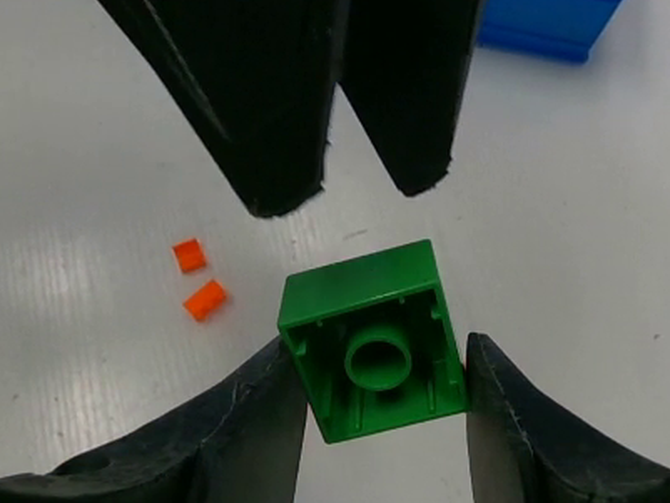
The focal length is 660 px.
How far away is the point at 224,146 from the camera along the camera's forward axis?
0.332ft

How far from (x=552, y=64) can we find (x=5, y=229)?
0.389 m

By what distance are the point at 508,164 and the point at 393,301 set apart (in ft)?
1.143

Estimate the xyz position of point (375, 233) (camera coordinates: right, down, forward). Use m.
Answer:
(0.027, -0.012, 0.430)

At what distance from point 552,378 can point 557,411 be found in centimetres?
32.7

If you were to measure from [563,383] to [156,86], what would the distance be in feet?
1.095

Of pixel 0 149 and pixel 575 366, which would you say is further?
pixel 0 149

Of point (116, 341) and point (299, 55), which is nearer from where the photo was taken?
point (299, 55)

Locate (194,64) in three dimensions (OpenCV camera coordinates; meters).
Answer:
(-0.020, -0.028, 0.100)

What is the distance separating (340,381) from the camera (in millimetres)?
143

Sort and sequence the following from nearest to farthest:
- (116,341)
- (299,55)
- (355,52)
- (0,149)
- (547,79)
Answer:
(299,55) < (355,52) < (116,341) < (0,149) < (547,79)

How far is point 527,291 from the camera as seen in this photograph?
1.375 ft

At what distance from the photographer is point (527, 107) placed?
46.7 cm

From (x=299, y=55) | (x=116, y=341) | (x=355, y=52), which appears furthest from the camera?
(x=116, y=341)

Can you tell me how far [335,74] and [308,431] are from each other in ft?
1.043

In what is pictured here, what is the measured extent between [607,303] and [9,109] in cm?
41.2

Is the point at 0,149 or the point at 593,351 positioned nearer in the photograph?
the point at 593,351

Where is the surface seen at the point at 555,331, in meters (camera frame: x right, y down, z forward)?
(0.142, 0.052, 0.410)

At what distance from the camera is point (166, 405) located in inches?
15.34

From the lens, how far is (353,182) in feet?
1.449

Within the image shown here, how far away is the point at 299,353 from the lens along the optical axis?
0.131m

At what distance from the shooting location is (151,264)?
0.419m

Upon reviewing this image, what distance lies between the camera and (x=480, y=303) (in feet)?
1.364
